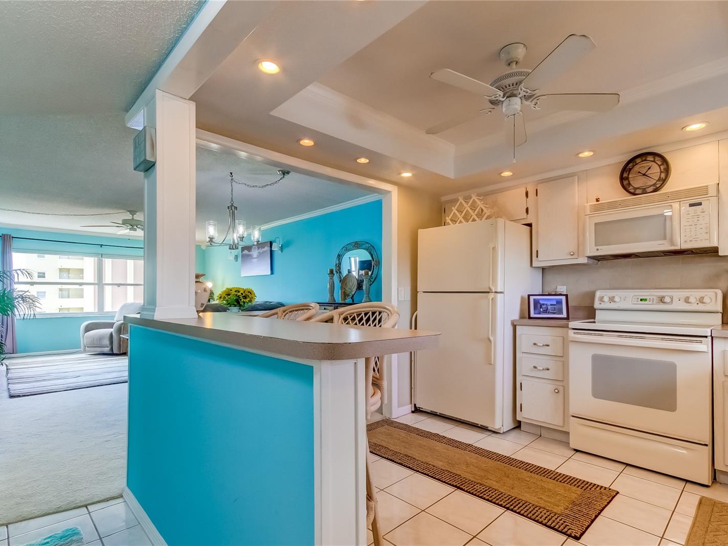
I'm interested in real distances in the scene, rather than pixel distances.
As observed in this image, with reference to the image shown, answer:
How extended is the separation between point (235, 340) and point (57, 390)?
464 cm

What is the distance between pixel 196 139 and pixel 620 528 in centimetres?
300

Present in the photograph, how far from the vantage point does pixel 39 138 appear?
2.85m

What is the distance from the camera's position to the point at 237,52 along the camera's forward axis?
1.72m

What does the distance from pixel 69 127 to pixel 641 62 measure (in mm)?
3527

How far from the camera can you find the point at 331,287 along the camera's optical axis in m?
5.17

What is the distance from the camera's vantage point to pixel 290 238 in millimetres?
6356

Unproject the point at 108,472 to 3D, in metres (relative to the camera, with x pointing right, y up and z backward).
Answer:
(-1.58, -1.23, -2.46)

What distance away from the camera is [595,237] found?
2.84m

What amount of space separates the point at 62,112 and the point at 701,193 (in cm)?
383

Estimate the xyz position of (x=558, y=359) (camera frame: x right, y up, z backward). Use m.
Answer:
(1.41, -0.63, -2.80)

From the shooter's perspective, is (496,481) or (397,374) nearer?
(496,481)

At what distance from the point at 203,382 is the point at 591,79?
2613mm

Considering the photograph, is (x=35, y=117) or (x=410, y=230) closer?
(x=35, y=117)

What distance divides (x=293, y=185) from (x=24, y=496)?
3.30 metres

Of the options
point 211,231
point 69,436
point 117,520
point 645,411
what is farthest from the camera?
point 211,231

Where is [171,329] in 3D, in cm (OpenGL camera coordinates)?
(-77, -23, -158)

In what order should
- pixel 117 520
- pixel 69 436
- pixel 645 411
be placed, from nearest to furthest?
pixel 117 520 → pixel 645 411 → pixel 69 436

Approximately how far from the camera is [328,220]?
18.3ft

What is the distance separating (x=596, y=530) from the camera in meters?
1.76

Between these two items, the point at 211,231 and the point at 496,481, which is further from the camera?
the point at 211,231

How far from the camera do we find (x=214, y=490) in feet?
4.33

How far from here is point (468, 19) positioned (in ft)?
5.88
